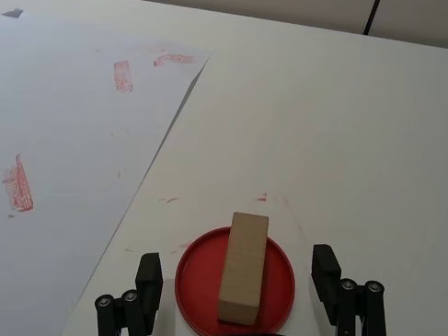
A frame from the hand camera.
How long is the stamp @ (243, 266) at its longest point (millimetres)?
approx. 51 mm
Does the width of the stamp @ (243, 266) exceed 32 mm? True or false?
false
